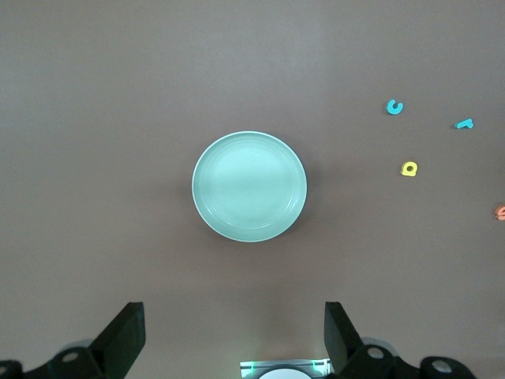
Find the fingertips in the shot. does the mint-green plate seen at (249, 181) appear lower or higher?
The mint-green plate seen at (249, 181) is higher in the shot.

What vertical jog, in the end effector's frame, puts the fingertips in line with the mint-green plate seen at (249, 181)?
Move the gripper 0.049 metres up.

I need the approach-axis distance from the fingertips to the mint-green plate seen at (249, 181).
Still 0.388 metres.

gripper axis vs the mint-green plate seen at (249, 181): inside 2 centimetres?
nope

